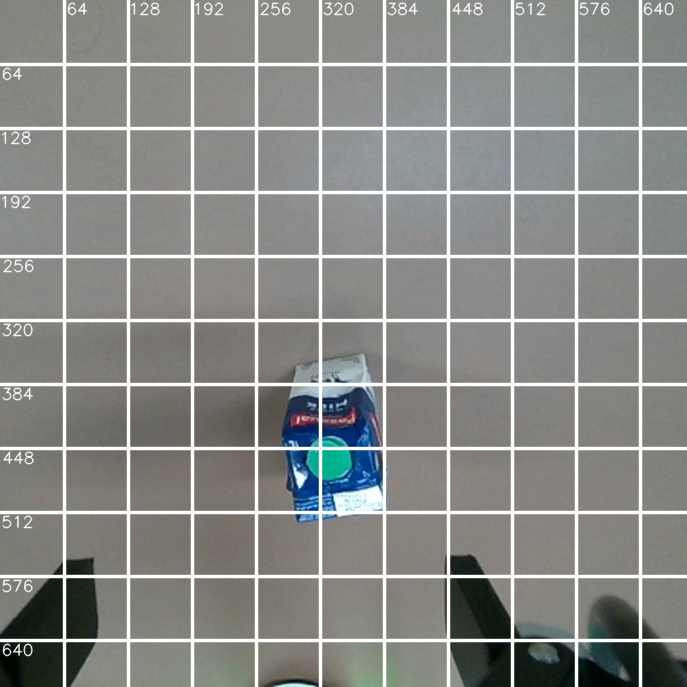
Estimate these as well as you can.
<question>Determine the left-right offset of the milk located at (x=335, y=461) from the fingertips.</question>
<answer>Roughly 3.3 centimeters right.</answer>
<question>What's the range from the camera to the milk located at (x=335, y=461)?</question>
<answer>The depth is 44.3 centimeters.</answer>
